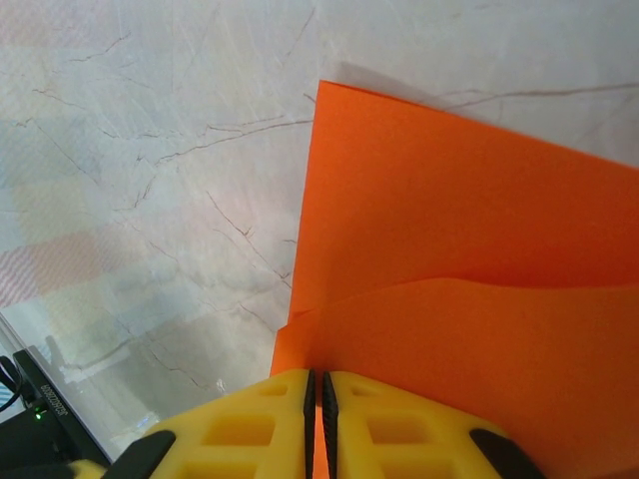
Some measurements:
> What's the distance between the paper at (449, 230) and the point at (52, 245)?
Approximately 22.4 cm.
> Estimate the distance from the camera to the paper at (449, 230).
Approximately 6.0 cm.
> What is the distance between the camera and the point at (52, 245)?
Approximately 21.3 cm.
> How far back from the lens is the point at (120, 110)?
Approximately 11.9 cm.
> Out of the point at (630, 373) and the point at (242, 53), which is closer in?
The point at (630, 373).
> Roughly how far is the point at (242, 53) from the point at (120, 110) in the actual scene?
Approximately 5.9 cm.
